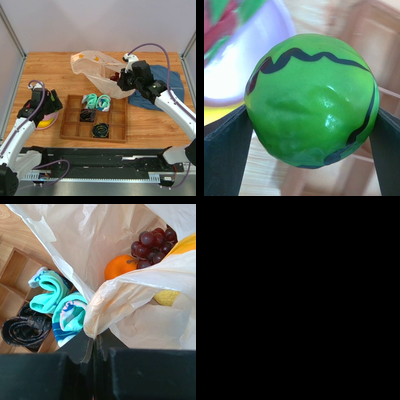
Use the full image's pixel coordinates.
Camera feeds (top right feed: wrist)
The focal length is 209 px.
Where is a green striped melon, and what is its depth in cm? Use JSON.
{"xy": [311, 105], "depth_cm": 9.7}
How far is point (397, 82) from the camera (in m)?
0.27
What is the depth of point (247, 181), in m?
0.26
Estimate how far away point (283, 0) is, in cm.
24.3
